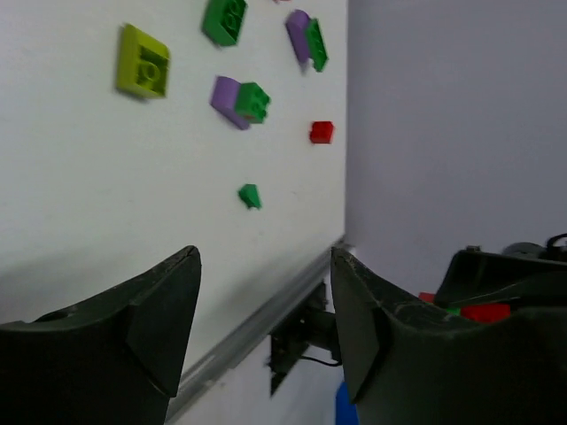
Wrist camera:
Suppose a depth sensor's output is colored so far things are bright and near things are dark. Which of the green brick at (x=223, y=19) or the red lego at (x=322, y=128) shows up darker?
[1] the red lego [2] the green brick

2

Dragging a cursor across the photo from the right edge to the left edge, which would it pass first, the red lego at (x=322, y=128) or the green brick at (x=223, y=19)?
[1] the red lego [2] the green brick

1

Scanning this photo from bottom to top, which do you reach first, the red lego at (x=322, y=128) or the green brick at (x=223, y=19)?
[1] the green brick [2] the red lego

2

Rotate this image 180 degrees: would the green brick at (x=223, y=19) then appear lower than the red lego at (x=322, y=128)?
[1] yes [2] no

1

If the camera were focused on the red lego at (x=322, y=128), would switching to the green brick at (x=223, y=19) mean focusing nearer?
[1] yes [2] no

1

